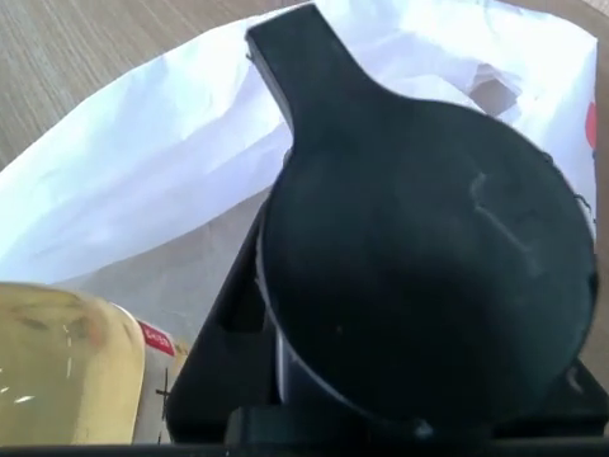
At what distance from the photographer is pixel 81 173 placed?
0.22 meters

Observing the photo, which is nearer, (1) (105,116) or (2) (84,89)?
(1) (105,116)

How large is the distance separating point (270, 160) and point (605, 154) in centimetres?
23.4

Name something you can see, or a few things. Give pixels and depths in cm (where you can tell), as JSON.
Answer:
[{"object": "bag", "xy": [142, 178], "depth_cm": 23.9}, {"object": "bottle", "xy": [28, 368]}]

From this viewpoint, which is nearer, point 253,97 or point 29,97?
point 253,97

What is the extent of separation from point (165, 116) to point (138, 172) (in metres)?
0.04

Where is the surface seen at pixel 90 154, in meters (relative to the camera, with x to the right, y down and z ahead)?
(-0.113, -0.040, 0.223)

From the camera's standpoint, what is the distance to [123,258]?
9.75 inches

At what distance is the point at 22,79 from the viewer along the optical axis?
326 millimetres

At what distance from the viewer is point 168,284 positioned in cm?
25.1

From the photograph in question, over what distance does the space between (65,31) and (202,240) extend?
9.52 inches

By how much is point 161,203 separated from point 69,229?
0.164ft

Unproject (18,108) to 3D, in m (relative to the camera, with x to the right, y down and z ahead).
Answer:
(-0.212, -0.089, 0.310)

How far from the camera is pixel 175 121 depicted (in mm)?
228

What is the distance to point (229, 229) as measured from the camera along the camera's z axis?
264 mm

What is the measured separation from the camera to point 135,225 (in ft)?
0.80

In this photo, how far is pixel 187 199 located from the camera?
253 millimetres
